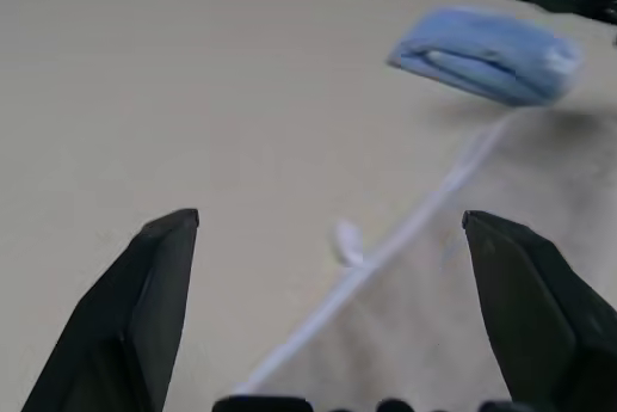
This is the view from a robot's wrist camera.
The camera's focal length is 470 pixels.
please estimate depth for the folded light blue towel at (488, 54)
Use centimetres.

50.1 centimetres or so.

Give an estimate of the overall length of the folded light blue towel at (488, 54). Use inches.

Maybe 6.8 inches.

